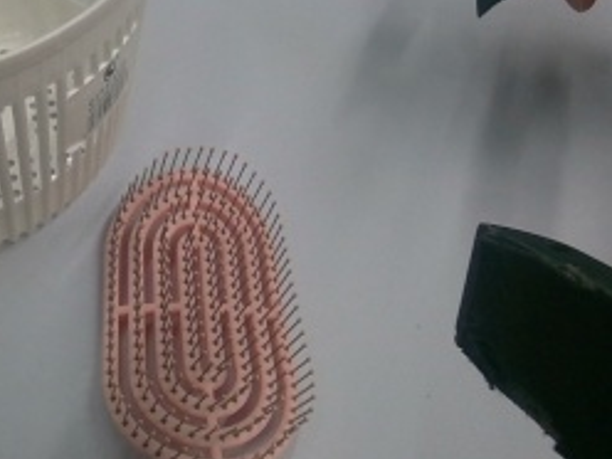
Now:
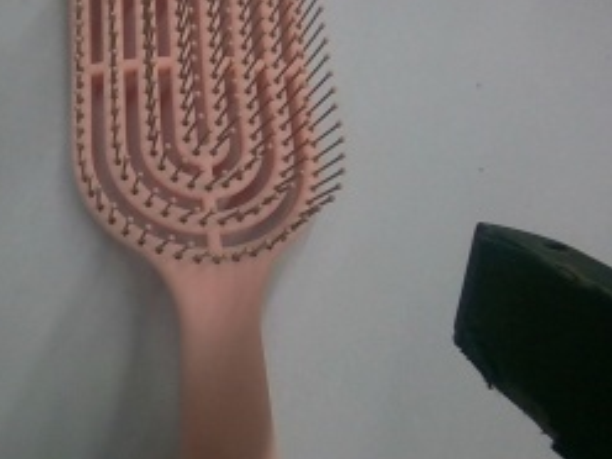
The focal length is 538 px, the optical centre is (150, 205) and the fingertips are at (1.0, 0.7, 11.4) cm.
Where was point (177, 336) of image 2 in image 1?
out of view
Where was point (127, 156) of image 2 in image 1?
[148, 382]
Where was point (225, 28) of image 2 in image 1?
[221, 282]
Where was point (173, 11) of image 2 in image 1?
[182, 268]
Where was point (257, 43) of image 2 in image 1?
[245, 294]
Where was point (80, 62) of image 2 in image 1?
[110, 304]
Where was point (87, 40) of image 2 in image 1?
[116, 287]
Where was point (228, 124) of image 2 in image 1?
[225, 358]
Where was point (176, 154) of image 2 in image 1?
[186, 381]
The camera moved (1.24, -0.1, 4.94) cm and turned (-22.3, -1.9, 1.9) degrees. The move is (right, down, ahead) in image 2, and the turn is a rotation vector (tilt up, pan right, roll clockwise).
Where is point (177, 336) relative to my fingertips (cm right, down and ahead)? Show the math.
Match in image 1: out of view, so can't triangulate
Depth ≈ 13.3 cm
Right of the camera = (x - centre x) * depth / focal length = (177 - 150) * 13.3 / 538 = 0.7 cm
Down from the camera = (y - centre y) * depth / focal length = (336 - 205) * 13.3 / 538 = 3.2 cm
Offset = (right, down, depth) - fingertips = (0.7, 3.2, 13.3) - (1.0, 0.7, 11.4) = (-0.3, 2.5, 1.9) cm
Between the fingers? no
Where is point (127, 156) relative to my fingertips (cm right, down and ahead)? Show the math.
Match in image 1: (148, 382)
Lens distortion: small
Corrected for the turn = (148, 382) rotated by (22.3, 1.9, -1.9) degrees = (168, 166)
Parallax in x = 168 - 127 = 41 px
Pixels from centre = 168 - 150 = 18 px
Depth = (focal length * move right - pixels from centre * move ahead) / parallax = (538 * 1.24 - 18 * 4.94) / 41 = (667.12 - 88.92) / 41 = 578.2 / 41 = 14.1 cm
Right of the camera = (x - centre x) * depth / focal length = (127 - 150) * 14.1 / 538 = -0.6 cm
Down from the camera = (y - centre y) * depth / focal length = (156 - 205) * 14.1 / 538 = -1.3 cm
Offset = (right, down, depth) - fingertips = (-0.6, -1.3, 14.1) - (1.0, 0.7, 11.4) = (-1.6, -2.0, 2.7) cm
Between the fingers? no
